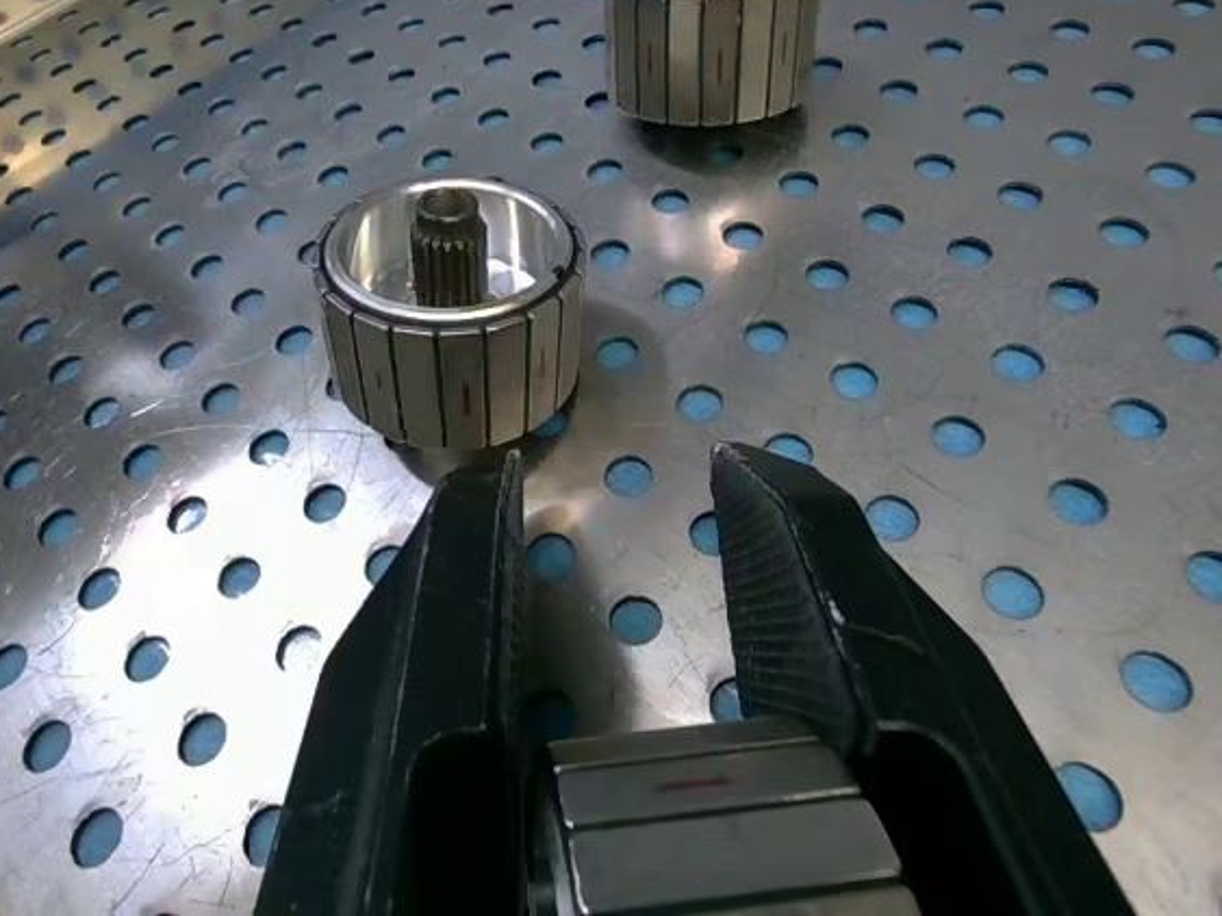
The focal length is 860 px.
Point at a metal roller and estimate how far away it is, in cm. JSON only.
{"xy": [708, 16], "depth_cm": 14.1}
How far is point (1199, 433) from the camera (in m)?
0.109
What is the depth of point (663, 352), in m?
0.132
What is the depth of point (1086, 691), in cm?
9.3
